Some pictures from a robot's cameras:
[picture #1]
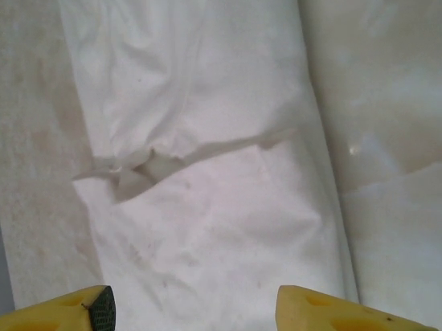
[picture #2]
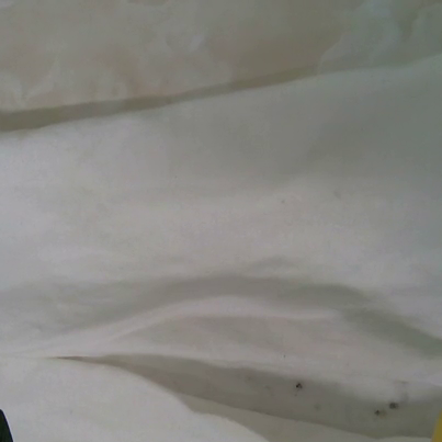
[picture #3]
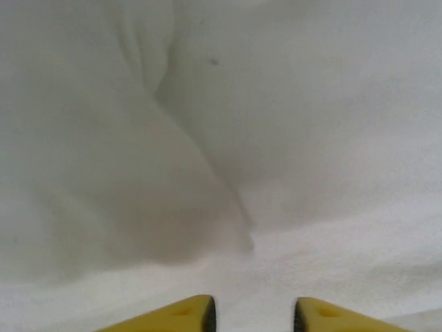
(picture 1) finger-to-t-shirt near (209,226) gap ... 4.5 inches
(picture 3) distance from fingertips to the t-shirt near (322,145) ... 2.3 inches
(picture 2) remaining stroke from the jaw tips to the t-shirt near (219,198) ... 3.7 inches
